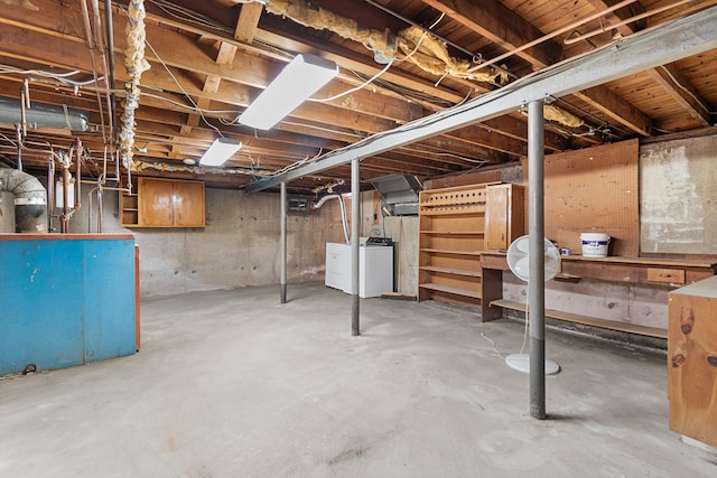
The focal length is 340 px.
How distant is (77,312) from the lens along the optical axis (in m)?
2.92

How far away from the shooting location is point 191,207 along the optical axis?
6.36m

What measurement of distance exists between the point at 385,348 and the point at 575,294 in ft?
8.21

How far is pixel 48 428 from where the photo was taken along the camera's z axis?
195cm

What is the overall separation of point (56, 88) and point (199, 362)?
2367 mm

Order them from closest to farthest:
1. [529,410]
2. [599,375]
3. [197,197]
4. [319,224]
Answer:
[529,410] < [599,375] < [197,197] < [319,224]

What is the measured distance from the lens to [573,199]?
161 inches

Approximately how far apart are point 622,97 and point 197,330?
15.7 feet

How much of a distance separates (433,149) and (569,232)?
194cm

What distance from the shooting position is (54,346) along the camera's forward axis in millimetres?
2816

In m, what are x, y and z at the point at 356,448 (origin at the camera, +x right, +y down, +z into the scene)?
(-0.01, 1.09, 1.77)

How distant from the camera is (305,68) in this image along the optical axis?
1.98 m

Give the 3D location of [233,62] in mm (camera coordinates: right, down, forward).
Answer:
(-806, -1142, 2186)

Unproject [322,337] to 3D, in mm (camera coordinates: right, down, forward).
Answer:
(-391, 1059, 3641)

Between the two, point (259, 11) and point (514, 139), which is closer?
point (259, 11)

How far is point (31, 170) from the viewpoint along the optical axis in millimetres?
5438

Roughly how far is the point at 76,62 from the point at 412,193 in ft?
15.8

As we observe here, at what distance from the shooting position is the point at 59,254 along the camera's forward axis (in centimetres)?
288

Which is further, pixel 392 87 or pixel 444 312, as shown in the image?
pixel 444 312

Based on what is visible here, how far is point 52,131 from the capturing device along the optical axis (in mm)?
3047

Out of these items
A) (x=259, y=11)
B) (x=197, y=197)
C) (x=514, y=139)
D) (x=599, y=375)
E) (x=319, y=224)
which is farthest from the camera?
(x=319, y=224)

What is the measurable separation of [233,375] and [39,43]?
2.46 meters

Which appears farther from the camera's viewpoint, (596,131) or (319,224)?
(319,224)
